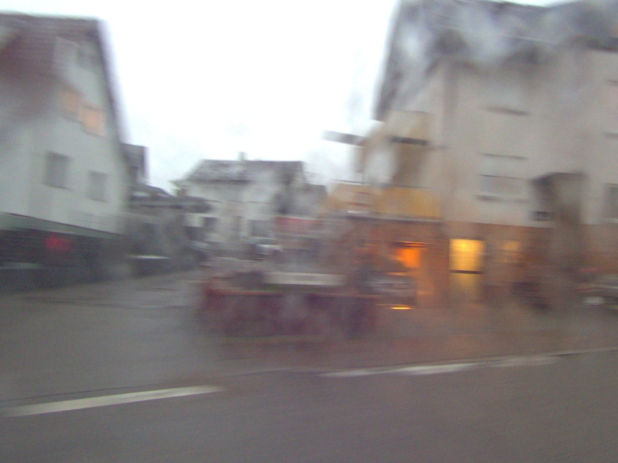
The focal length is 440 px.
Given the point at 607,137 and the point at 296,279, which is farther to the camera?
the point at 607,137

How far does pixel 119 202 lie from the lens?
64.8ft

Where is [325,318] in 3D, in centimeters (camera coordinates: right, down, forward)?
(28, 137, 718)

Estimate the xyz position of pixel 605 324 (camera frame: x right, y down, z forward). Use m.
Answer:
(6.44, 1.94, 9.36)

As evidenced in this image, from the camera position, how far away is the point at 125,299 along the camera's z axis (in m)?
9.77

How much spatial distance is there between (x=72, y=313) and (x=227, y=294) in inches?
135

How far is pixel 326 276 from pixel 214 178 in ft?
109

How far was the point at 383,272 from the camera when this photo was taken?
12283mm

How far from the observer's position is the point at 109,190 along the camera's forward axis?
18746 mm

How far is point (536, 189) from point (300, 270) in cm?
1101

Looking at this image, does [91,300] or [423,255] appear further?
[423,255]

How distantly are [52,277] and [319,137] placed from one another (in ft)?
27.9

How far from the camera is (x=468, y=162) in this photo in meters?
14.3

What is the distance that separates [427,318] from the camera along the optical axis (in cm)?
941

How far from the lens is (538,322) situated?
9171mm

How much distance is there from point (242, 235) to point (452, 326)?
15.8 ft

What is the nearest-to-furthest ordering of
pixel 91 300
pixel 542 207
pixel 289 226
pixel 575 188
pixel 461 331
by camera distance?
pixel 289 226
pixel 461 331
pixel 91 300
pixel 575 188
pixel 542 207

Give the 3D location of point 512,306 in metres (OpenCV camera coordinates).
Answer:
(5.66, 2.02, 12.09)

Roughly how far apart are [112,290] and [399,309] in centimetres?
728

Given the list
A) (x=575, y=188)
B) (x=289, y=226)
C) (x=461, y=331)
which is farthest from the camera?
(x=575, y=188)

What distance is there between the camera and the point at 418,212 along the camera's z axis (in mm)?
13956

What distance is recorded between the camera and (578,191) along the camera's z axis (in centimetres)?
1310

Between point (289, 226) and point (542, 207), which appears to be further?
point (542, 207)
